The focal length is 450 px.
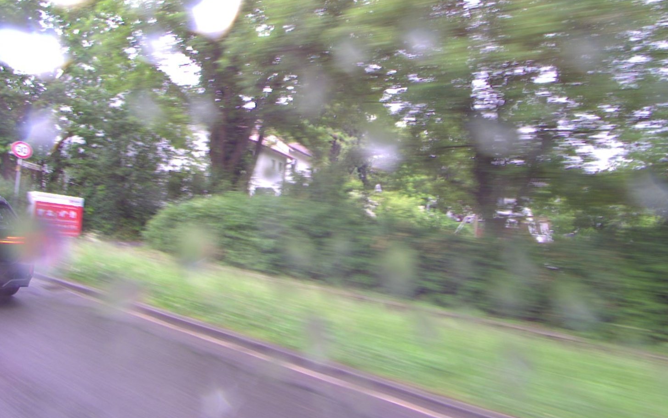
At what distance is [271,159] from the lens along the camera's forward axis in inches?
1404

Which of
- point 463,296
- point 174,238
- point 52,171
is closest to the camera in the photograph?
point 463,296

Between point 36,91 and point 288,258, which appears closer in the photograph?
point 288,258

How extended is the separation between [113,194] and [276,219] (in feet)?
35.6

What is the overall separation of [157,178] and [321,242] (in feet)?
47.4

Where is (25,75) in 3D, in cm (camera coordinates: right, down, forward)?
(-1236, -511, 1895)

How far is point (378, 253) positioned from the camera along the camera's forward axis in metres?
9.57

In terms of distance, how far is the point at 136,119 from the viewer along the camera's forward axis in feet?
54.1

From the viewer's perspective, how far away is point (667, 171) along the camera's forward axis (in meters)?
12.2

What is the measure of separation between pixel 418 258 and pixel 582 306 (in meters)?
3.11

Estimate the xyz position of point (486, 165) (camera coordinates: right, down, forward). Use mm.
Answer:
(3307, -913, 9831)

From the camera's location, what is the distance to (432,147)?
12855 mm

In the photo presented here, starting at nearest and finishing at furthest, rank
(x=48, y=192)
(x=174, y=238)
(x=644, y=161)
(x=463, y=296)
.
(x=644, y=161), (x=463, y=296), (x=174, y=238), (x=48, y=192)

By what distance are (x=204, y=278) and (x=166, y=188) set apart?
16143mm

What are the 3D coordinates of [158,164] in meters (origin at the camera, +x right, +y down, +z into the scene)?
(-7.87, -1.90, 20.82)

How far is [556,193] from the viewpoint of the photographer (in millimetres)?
10178

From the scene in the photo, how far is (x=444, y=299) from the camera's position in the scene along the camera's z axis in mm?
8973

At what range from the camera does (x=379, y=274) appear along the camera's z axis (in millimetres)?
9560

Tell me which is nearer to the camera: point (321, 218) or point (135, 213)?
point (321, 218)

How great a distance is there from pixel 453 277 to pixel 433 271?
1.33 feet

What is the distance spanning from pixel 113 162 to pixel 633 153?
18.5 metres

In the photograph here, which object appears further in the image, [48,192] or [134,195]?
[134,195]

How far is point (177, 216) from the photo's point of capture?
12615 millimetres
